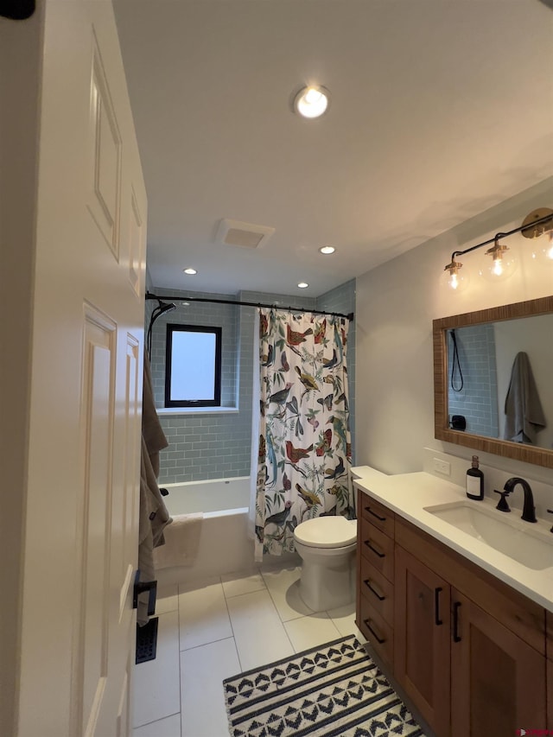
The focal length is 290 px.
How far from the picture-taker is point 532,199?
1.33 metres

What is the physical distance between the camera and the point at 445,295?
5.69 ft

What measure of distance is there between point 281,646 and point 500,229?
2.51 m

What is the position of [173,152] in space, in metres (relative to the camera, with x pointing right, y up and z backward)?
(-0.42, 0.89, -1.18)

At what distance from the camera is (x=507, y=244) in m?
1.43

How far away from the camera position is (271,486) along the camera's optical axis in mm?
2117

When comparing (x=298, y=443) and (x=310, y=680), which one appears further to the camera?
(x=298, y=443)

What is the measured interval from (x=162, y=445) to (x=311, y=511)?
4.46 feet

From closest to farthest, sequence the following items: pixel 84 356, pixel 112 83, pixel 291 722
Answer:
pixel 84 356 → pixel 112 83 → pixel 291 722

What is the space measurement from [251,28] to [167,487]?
2.95 m

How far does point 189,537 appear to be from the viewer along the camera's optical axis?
6.66 feet

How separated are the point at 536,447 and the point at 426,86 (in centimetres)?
146

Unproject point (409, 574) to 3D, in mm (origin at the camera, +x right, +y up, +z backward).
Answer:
(605, -933, -1298)

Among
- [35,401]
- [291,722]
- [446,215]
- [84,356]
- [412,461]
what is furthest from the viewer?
[412,461]

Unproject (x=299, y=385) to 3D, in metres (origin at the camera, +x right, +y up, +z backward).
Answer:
(0.18, -0.13, -2.22)

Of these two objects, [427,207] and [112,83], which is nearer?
[112,83]

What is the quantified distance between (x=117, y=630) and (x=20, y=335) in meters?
0.70

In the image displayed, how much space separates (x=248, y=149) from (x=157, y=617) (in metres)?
2.55

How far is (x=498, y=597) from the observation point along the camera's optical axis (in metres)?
0.94

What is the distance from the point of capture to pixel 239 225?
1.70m

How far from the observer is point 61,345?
11.9 inches

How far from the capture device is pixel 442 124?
40.8 inches
